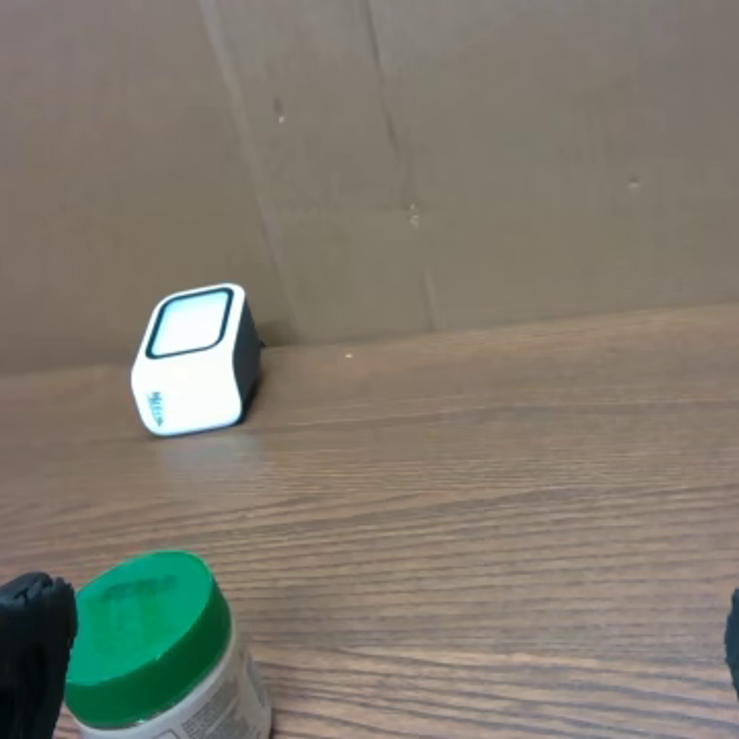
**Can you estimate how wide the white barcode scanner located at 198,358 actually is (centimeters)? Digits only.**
11.6

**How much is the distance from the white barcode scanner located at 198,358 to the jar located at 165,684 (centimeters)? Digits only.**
35.1

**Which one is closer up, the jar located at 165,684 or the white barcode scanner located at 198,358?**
jar

